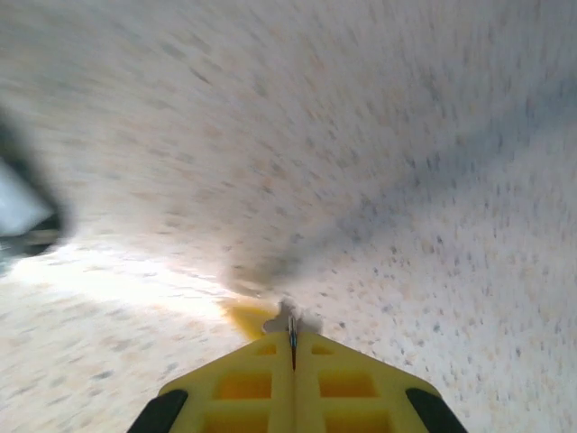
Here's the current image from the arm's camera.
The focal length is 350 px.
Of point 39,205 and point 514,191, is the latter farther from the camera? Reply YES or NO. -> YES
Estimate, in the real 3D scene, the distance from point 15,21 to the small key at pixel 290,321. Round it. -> Approx. 14 centimeters
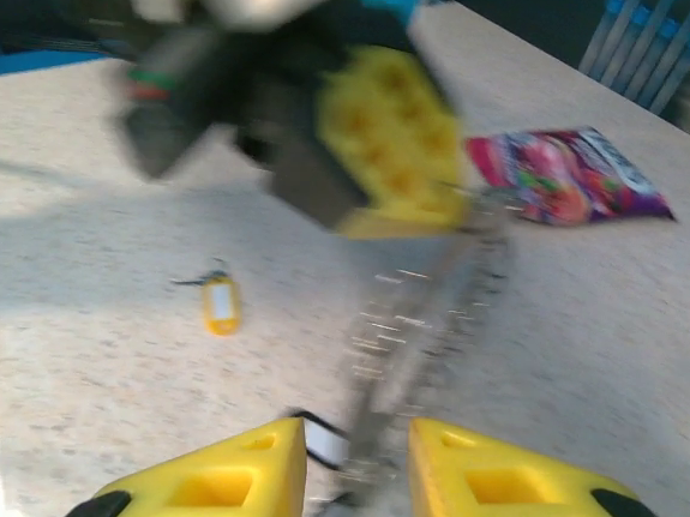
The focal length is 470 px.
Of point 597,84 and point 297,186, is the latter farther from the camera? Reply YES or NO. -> NO
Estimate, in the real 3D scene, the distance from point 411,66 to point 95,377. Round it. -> Approx. 26 centimeters
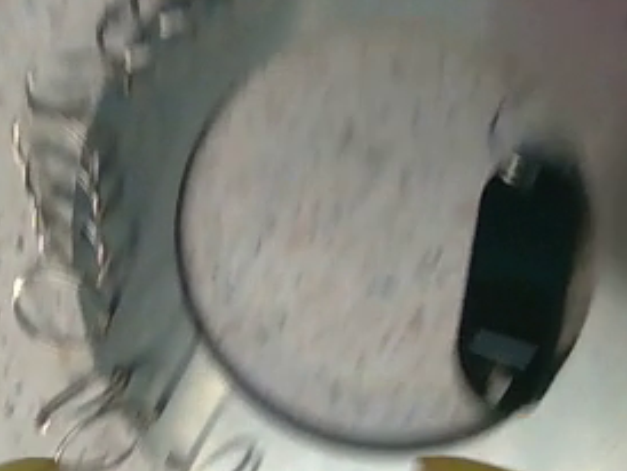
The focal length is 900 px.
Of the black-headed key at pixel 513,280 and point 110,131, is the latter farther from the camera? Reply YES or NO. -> YES
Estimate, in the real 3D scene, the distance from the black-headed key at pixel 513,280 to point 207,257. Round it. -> Approx. 7 centimeters
